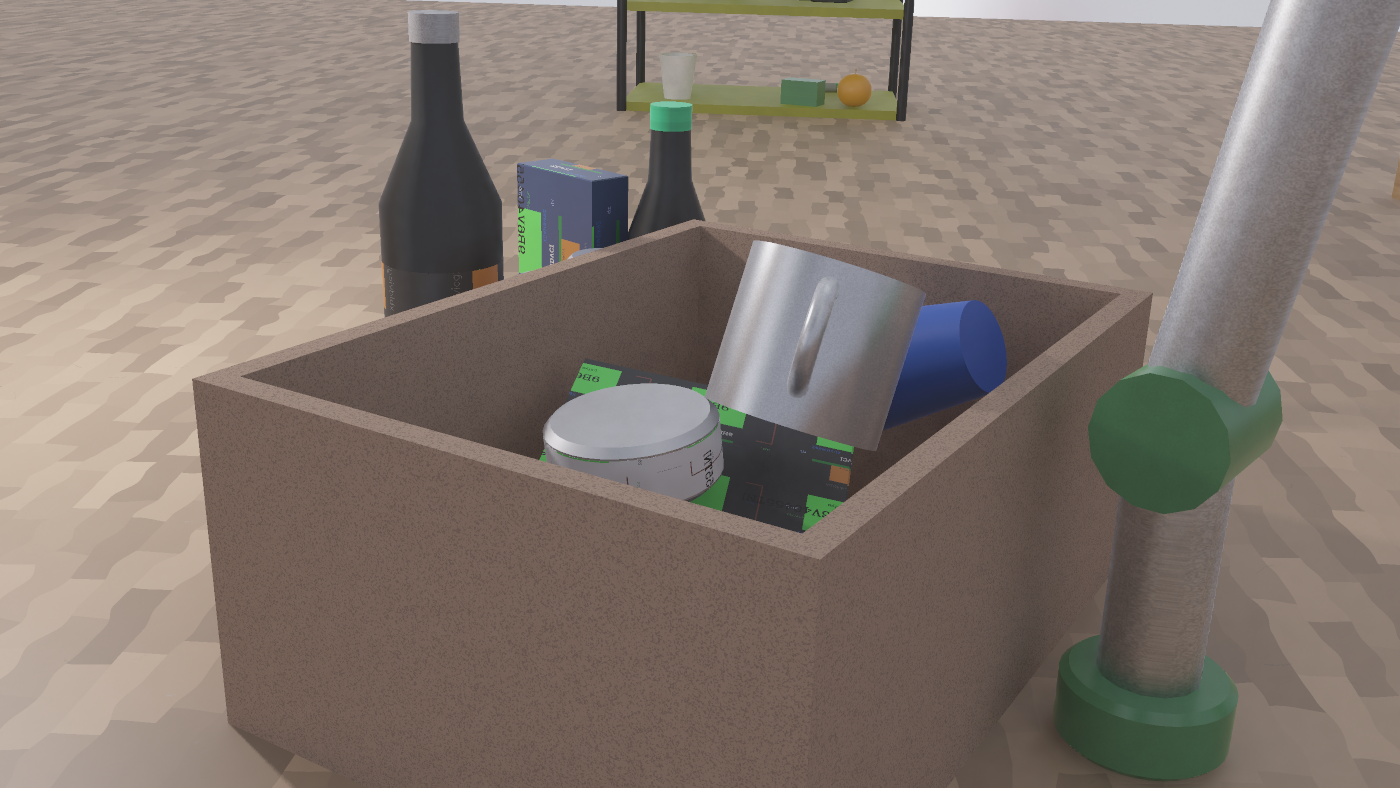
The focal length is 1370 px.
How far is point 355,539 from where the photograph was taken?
0.556 metres

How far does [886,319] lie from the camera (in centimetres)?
64.3

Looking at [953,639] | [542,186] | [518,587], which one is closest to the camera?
[518,587]

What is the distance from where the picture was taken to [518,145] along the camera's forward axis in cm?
217.6

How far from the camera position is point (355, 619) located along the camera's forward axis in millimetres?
570

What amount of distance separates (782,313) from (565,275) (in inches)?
7.02

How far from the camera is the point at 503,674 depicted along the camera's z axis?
53.1 centimetres

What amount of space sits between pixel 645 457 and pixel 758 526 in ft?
0.551

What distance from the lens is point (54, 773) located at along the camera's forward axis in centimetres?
60.2

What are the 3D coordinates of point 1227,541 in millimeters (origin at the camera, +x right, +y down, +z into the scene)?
(329, 92, 856)

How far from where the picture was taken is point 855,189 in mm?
1903

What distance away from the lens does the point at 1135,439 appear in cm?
57.9

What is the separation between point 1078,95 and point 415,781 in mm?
2682

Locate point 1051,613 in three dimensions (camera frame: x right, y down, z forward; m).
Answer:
(0.181, 0.113, 0.707)

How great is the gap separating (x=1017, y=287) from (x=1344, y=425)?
1.398 feet

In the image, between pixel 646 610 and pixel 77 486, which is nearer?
pixel 646 610
